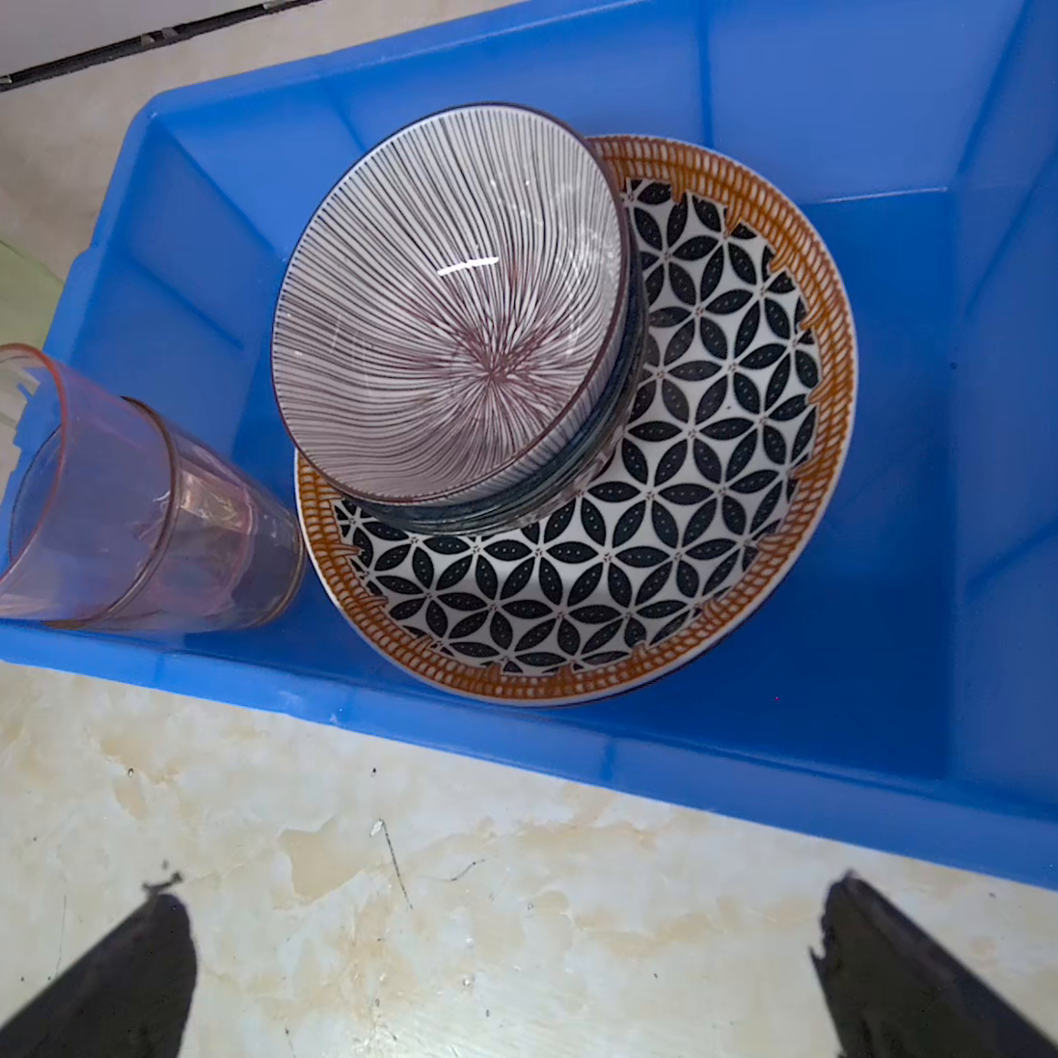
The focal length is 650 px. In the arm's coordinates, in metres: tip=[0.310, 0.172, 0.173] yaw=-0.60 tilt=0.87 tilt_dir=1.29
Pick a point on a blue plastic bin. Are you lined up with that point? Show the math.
Blue plastic bin: at (940, 705)
Going straight down, the gripper lands at: (654, 847)
Offset right in the image ≈ 0.099 m
Offset up in the image ≈ 0.042 m
Image right, in the arm's axes = (cos(yaw), sin(yaw)) = (cos(-0.60), sin(-0.60)) = (0.825, -0.565)
Image up, in the arm's axes = (-sin(yaw), cos(yaw)) = (0.565, 0.825)
Move = offset right × image right + offset up × image up = 0.099 × (0.825, -0.565) + 0.042 × (0.565, 0.825) = (0.105, -0.021) m
Target = tip + move = (0.310, 0.172) + (0.105, -0.021) = (0.415, 0.151) m
Length of the move = √(0.105² + (-0.021)²) = 0.107 m
Lined up (within 0.02 m)? 0.107 ≥ 0.02, so no
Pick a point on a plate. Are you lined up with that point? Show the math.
Plate: at (555, 612)
Going straight down, the gripper lands at: (654, 847)
Offset right in the image ≈ -0.023 m
Offset up in the image ≈ 0.075 m
Image right, in the arm's axes = (cos(yaw), sin(yaw)) = (cos(-0.60), sin(-0.60)) = (0.825, -0.565)
Image up, in the arm's axes = (-sin(yaw), cos(yaw)) = (0.565, 0.825)
Move = offset right × image right + offset up × image up = -0.023 × (0.825, -0.565) + 0.075 × (0.565, 0.825) = (0.023, 0.075) m
Target = tip + move = (0.310, 0.172) + (0.023, 0.075) = (0.333, 0.247) m
Length of the move = √(0.023² + 0.075²) = 0.078 m
Lined up (within 0.02 m)? 0.078 ≥ 0.02, so no
